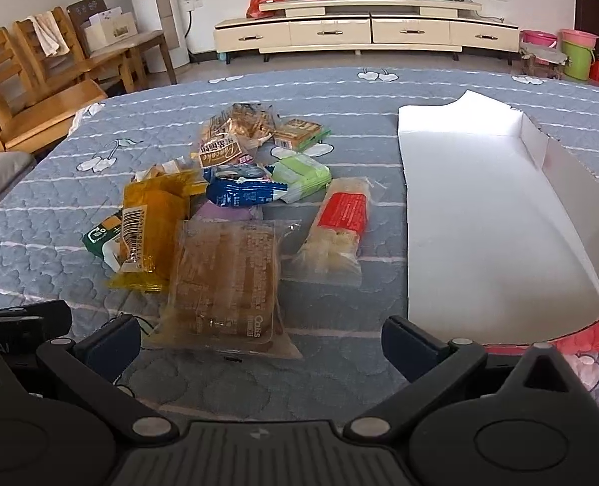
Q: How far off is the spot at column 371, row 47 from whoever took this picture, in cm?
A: Approximately 224.3 cm.
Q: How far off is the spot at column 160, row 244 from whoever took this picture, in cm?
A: Approximately 24.7 cm.
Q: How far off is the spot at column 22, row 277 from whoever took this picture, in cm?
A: Approximately 26.9 cm.
